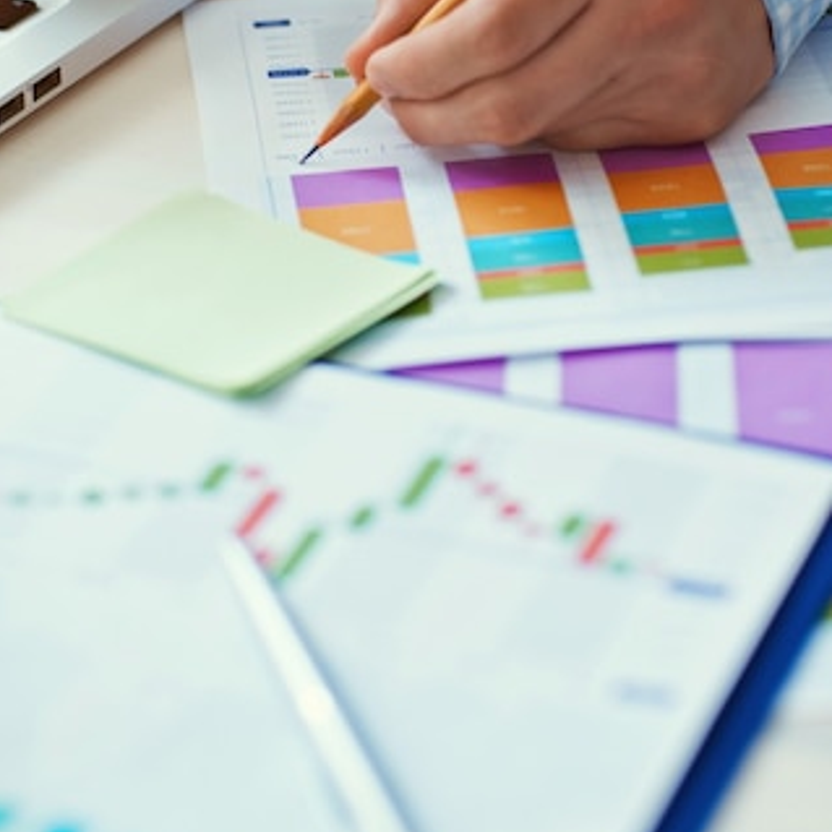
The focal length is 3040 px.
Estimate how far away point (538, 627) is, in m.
0.62
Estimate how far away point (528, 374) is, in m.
0.70
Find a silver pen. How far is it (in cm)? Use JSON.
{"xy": [335, 739], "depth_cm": 59.8}
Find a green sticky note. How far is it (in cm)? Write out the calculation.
Pixel: (217, 293)
Opposite edges: (3, 298), (431, 288)
Span in the image = √((431 − 3)² + (298 − 288)²) = 428 px
Actual span ≈ 10.2 cm
Distance from the camera = focal length × actual span ÷ span in the image = 3040 × 10.2 ÷ 428 = 72.4 cm
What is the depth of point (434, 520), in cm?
65.1
